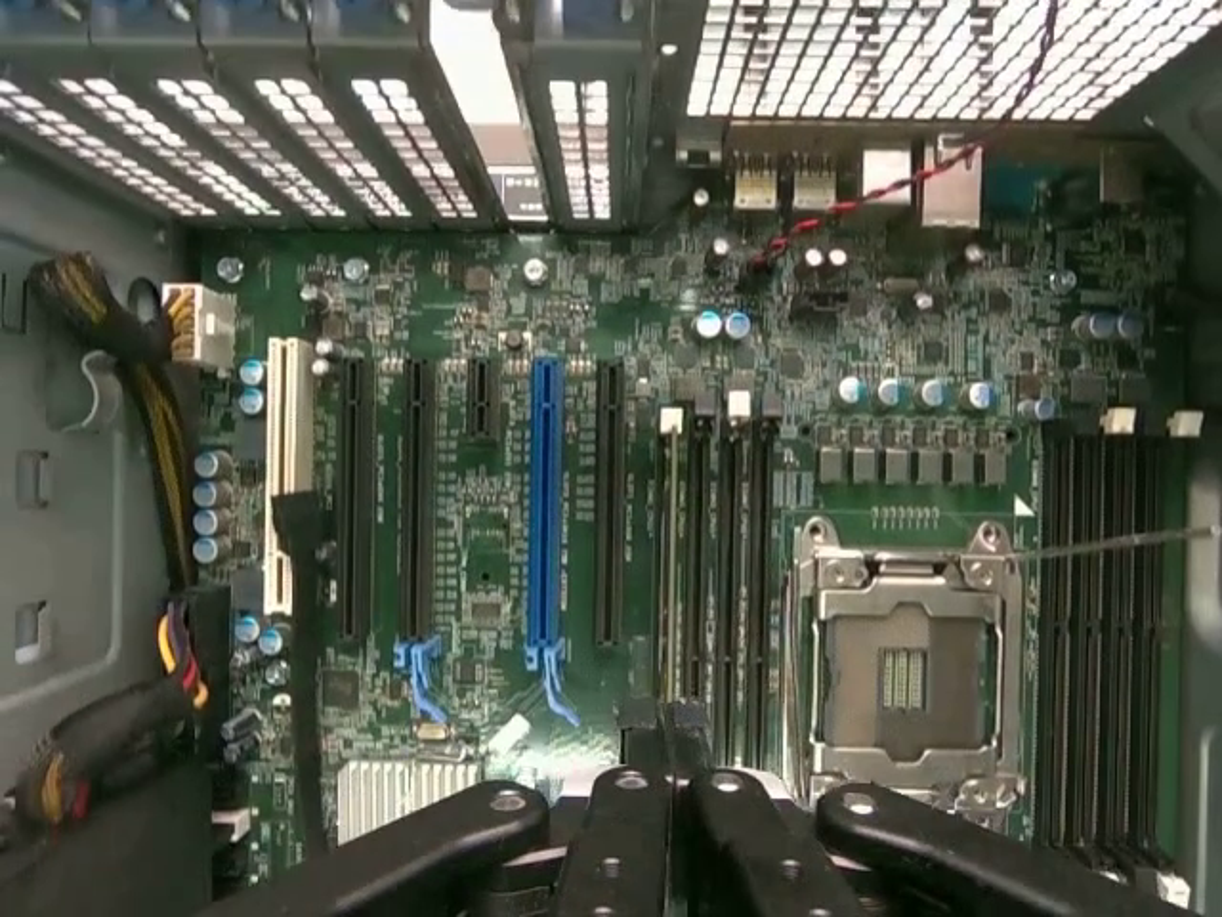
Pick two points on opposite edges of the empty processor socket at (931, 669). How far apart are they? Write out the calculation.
Real span ≈ 6.8 cm
Edge pixels: (814, 668), (1021, 671)
Span in the image = sqrt((1021 - 814)^2 + (671 - 668)^2) = 207 px
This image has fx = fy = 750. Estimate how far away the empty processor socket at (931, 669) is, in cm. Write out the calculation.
Depth = focal length * real span / span in the image = 750 * 6.8 / 207 = 24.6 cm
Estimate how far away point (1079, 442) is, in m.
0.239
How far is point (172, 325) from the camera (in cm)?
21.6
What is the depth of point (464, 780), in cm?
23.8
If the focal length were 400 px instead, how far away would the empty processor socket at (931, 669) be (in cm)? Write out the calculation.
Depth = focal length * real span / span in the image = 400 * 6.8 / 207 = 13.1 cm
